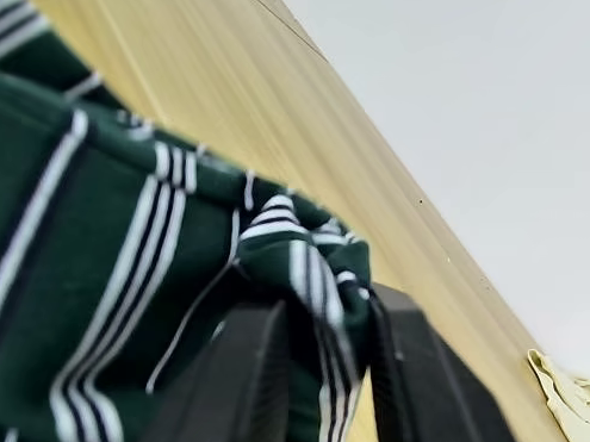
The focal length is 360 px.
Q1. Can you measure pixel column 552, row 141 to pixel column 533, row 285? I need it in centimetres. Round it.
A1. 22 centimetres

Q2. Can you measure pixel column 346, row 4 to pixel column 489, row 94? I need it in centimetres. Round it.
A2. 32 centimetres

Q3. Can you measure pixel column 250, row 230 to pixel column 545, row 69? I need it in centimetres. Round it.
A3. 65 centimetres

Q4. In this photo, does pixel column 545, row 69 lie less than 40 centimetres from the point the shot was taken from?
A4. no

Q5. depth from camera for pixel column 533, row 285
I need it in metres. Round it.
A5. 0.58 metres

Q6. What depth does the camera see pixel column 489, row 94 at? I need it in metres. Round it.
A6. 0.61 metres

